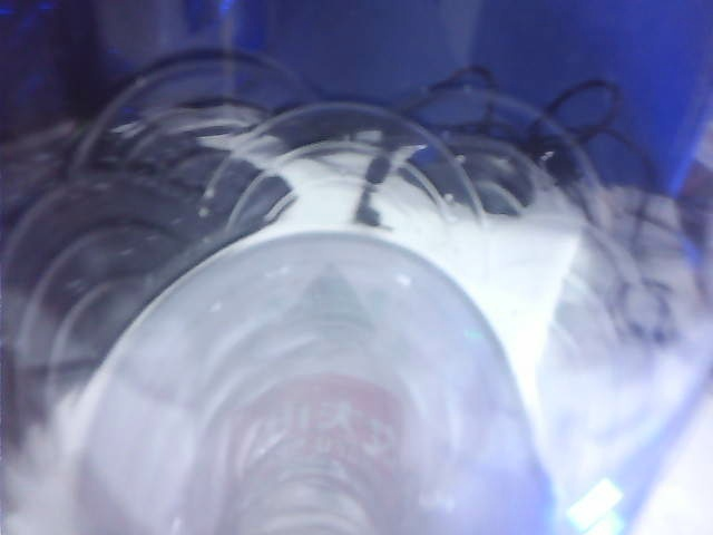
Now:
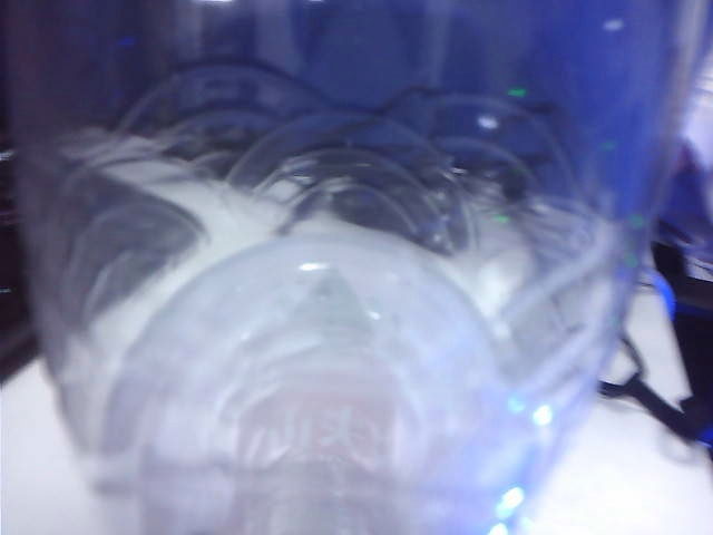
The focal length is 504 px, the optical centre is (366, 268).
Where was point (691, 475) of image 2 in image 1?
out of view
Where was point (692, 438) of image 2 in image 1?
out of view
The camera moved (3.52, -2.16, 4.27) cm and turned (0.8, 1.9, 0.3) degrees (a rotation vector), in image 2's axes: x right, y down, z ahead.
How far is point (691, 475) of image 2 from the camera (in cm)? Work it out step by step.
In image 1: out of view, so can't triangulate
Depth by eye ≈ 22.4 cm
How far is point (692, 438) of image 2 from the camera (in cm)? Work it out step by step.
In image 1: out of view, so can't triangulate
Depth by eye ≈ 23.7 cm
